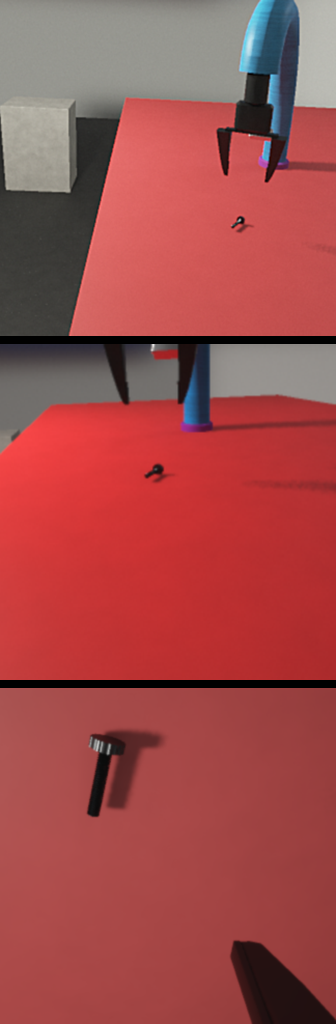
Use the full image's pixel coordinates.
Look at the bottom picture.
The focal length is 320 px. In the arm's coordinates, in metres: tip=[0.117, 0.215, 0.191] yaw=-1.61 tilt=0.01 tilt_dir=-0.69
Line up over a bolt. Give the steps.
Bolt: at (103, 766)
Going straight down, the gripper lands at: (117, 797)
Offset right in the picture ≈ -0.006 m
Offset up in the picture ≈ 0.023 m
Picture right, in the arm's axes = (cos(yaw), sin(yaw)) = (cos(-1.61), sin(-1.61)) = (-0.039, -0.999)
Picture up, in the arm's axes = (-sin(yaw), cos(yaw)) = (0.999, -0.039)
Move = offset right * picture right + offset up * picture up = -0.006 * (-0.039, -0.999) + 0.023 * (0.999, -0.039) = (0.023, 0.005) m
Target = tip + move = (0.117, 0.215) + (0.023, 0.005) = (0.140, 0.220) m
Length of the move = sqrt(0.023^2 + 0.005^2) = 0.024 m
Lined up already (within 0.02 m)? 0.024 >= 0.02, so no
